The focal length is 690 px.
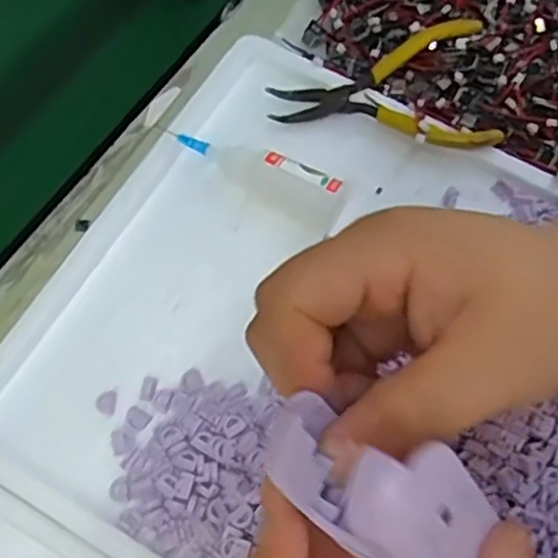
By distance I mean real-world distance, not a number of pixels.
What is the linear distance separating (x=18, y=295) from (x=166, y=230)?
8.0 centimetres

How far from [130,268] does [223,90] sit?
107 mm

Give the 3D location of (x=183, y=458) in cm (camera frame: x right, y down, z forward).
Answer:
(-4.0, 7.6, 29.7)

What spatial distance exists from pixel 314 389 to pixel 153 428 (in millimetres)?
137

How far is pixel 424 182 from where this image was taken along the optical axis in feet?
1.146

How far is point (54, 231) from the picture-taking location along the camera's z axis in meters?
0.366

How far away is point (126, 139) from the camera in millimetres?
389

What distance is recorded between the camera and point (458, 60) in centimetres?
36.4

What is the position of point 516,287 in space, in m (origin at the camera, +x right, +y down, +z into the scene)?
(0.064, 0.002, 0.184)

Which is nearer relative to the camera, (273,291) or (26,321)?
(273,291)

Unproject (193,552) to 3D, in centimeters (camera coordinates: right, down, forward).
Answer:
(-3.5, 11.2, 28.6)

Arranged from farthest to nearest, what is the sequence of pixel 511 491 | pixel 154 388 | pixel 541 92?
pixel 541 92 → pixel 154 388 → pixel 511 491

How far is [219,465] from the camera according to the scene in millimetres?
295

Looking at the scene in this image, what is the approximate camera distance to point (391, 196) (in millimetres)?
350

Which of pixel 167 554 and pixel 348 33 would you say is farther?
pixel 348 33

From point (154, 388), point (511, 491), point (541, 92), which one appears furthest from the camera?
point (541, 92)

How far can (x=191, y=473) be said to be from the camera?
294 mm

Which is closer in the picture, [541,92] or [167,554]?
[167,554]

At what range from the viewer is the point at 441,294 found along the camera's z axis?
18.4 cm

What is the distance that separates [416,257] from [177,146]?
0.646 feet

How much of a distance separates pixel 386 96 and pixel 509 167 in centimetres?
7.3

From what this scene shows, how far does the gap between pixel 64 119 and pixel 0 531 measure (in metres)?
0.407

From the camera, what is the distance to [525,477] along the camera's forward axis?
0.284 metres
